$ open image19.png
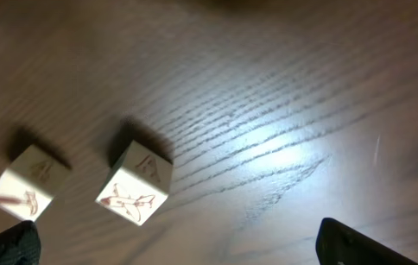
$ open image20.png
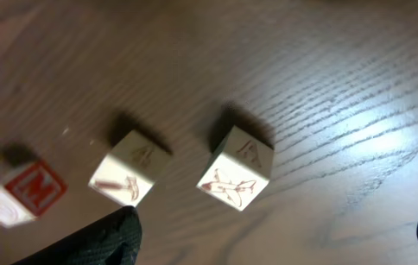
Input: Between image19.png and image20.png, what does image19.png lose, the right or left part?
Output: left
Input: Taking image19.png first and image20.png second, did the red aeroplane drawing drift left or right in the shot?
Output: right
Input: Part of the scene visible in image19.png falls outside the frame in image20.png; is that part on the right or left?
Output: right
